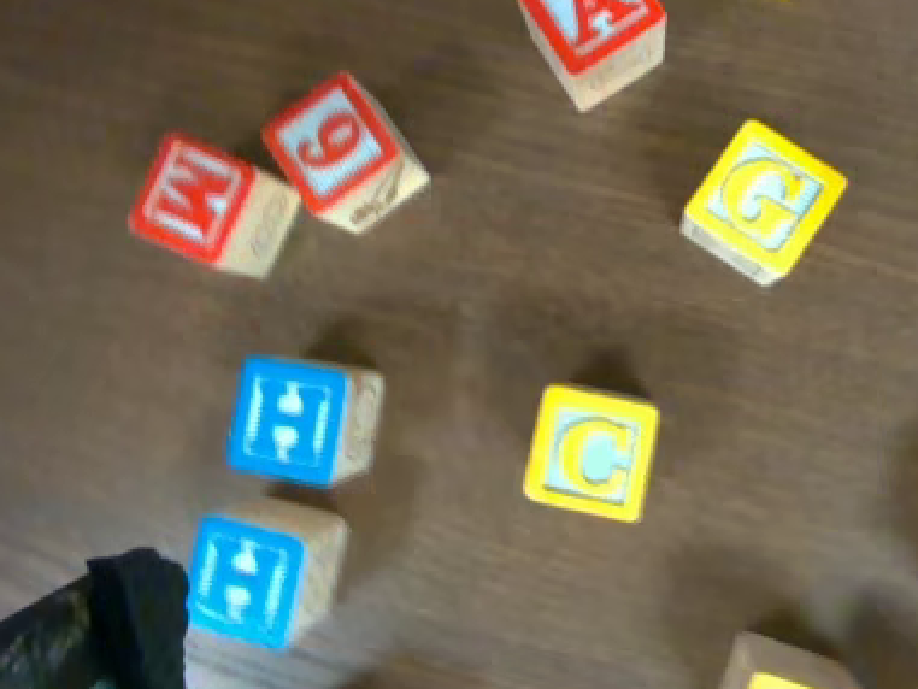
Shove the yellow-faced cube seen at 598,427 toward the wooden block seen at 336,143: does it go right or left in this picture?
Left.

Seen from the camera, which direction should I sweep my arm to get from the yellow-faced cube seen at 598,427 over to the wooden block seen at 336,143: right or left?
Left.

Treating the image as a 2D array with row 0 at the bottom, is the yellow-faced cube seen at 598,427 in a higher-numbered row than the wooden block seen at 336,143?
No.

